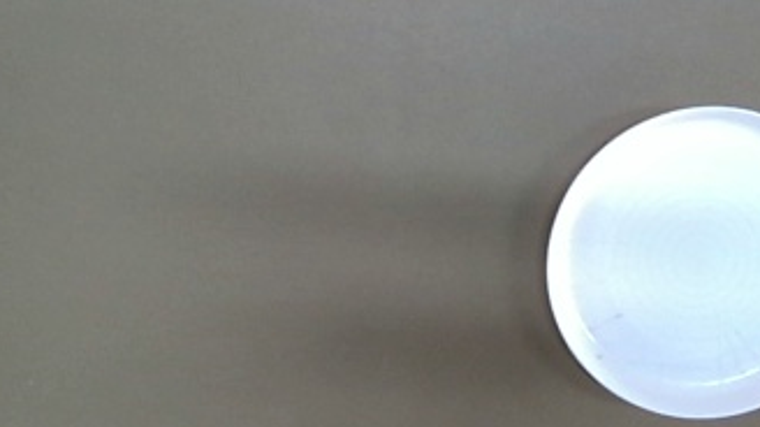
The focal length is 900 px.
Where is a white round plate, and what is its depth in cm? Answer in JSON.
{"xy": [705, 240], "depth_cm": 52.6}
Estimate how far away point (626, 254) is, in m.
0.526
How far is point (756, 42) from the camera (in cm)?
51.3
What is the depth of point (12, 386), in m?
0.546
